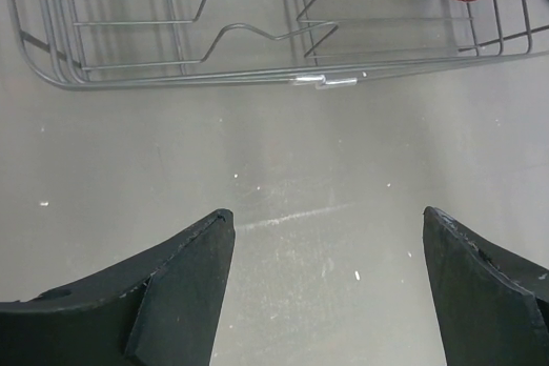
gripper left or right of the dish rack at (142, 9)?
right

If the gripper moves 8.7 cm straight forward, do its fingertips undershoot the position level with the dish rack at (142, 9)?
yes

